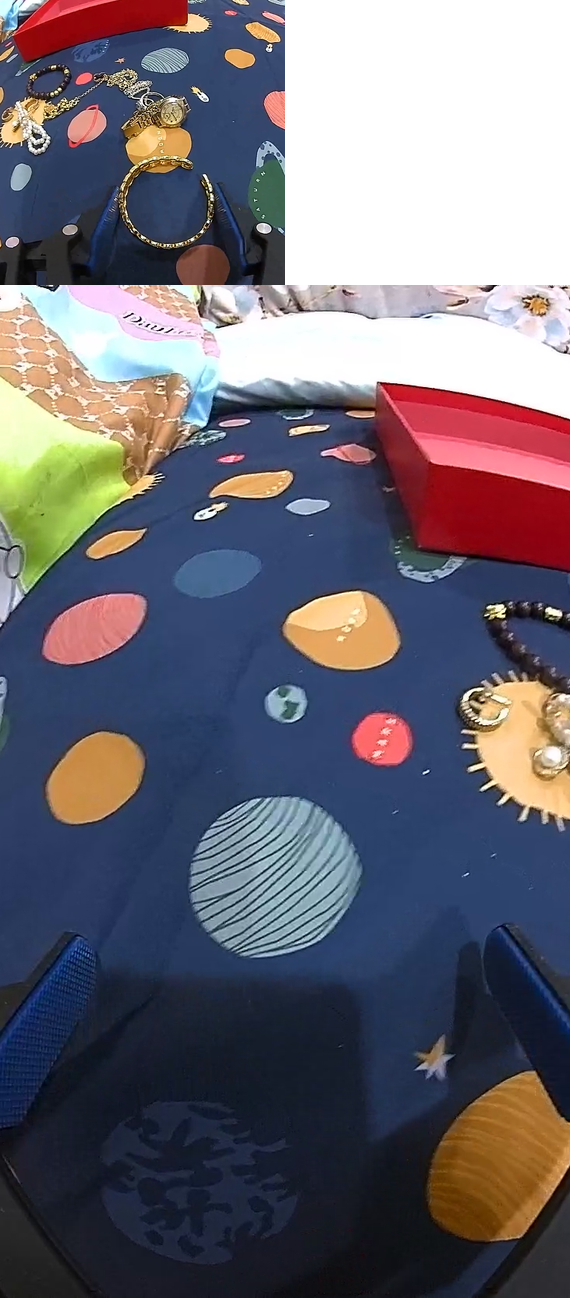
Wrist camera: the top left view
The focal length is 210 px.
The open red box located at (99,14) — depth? 22.3 centimeters
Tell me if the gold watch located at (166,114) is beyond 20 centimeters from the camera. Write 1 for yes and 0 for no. 0
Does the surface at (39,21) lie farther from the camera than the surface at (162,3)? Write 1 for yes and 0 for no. 1
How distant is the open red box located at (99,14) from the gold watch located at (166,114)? 17.7 centimeters
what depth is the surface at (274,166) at 12.1 centimeters
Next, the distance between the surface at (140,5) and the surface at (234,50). 13.0 centimeters
